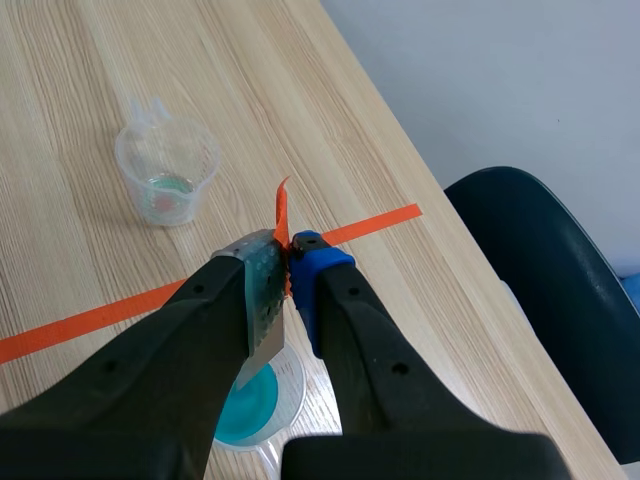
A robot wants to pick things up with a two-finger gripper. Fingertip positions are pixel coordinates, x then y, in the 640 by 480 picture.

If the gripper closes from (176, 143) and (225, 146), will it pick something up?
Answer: Yes

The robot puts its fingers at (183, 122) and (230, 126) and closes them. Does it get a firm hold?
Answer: No

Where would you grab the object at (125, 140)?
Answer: [[102, 174], [139, 167]]

